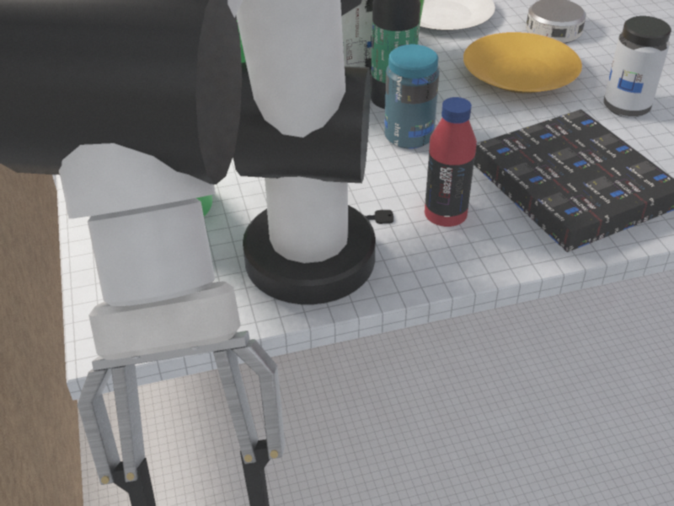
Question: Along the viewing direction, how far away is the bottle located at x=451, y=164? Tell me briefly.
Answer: About 87.4 centimetres from the camera.

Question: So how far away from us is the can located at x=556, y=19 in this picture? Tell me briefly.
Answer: Estimated at 121.7 centimetres.

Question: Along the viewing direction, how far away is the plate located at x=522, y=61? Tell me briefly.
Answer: Close to 119.0 centimetres.

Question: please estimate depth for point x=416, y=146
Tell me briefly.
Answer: Depth: 103.4 centimetres.

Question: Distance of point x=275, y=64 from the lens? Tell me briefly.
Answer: 64.5 centimetres, roughly.

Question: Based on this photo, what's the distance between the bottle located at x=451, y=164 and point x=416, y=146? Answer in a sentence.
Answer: That's roughly 16.6 centimetres.

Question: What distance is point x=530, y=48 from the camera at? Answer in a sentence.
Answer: Point x=530, y=48 sits about 120.5 centimetres away.

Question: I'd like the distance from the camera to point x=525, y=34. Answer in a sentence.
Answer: That's 121.2 centimetres.

